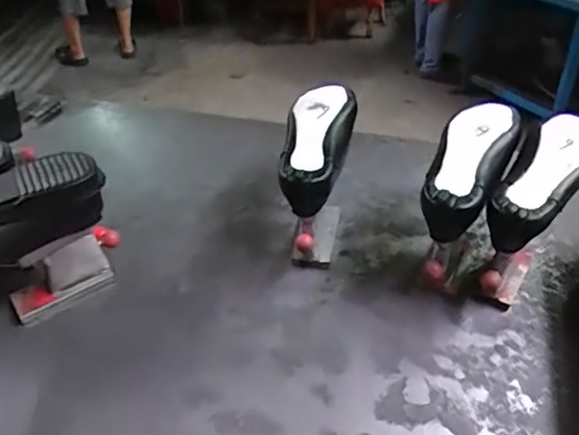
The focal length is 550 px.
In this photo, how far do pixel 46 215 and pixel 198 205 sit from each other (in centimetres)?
35.9

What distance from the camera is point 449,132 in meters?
0.777

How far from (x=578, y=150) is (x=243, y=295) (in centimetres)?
50.5

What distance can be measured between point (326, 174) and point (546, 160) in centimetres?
29.5

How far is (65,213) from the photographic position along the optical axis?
0.718 m

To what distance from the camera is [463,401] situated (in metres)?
0.659

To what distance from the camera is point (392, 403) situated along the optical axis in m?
0.657

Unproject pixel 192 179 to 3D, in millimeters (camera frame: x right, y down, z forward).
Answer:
(-225, -88, 1266)

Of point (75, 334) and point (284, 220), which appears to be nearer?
point (75, 334)

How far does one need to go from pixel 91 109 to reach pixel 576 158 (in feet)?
3.228

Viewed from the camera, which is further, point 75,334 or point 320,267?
point 320,267

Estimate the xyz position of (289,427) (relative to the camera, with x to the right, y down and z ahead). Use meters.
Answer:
(0.000, 0.242, 0.631)

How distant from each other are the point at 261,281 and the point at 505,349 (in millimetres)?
349

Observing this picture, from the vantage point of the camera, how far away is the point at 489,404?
25.82 inches

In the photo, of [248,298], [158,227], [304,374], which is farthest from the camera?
[158,227]

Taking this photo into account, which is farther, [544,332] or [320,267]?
[320,267]

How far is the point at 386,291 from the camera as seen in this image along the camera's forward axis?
2.696 ft

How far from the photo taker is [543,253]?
0.850 meters

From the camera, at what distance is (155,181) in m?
1.217

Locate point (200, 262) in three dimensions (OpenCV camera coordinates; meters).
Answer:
(-0.145, 0.073, 0.897)

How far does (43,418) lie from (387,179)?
0.670 m

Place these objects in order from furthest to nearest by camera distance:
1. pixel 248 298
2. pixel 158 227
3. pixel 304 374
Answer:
pixel 158 227
pixel 248 298
pixel 304 374

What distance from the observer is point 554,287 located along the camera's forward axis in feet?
2.648
